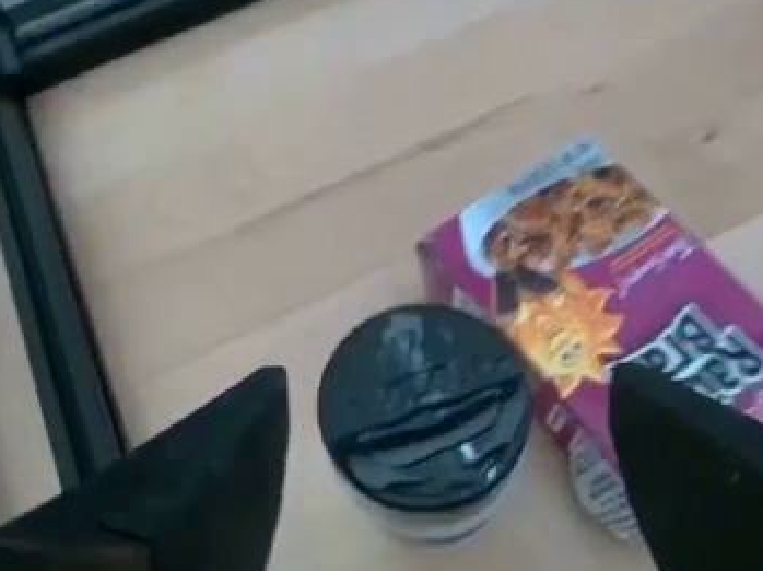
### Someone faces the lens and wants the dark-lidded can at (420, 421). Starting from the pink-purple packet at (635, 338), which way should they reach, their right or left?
Right

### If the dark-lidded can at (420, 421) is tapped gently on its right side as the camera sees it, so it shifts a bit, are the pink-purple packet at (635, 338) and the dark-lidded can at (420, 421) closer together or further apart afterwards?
Further apart

